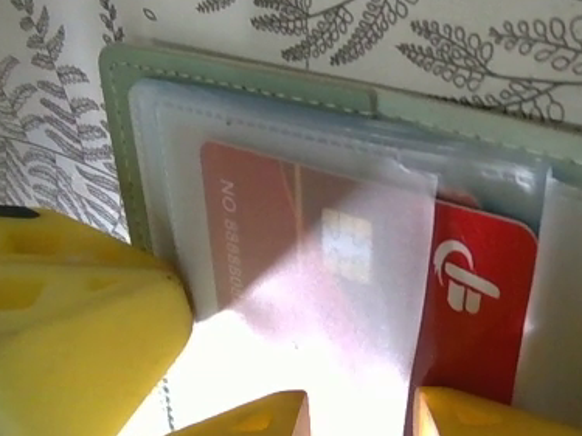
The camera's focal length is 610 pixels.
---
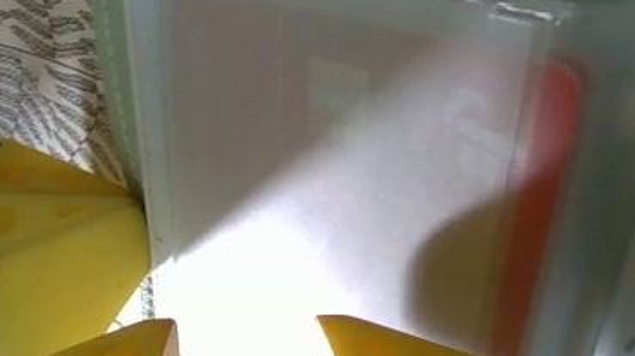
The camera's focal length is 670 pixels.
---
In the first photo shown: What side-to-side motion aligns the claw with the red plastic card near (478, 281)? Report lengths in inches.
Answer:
It's 0.6 in to the right.
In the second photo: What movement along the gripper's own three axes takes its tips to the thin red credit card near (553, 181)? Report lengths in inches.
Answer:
It needs 1.3 in to the right, 1.3 in up and 0.4 in back.
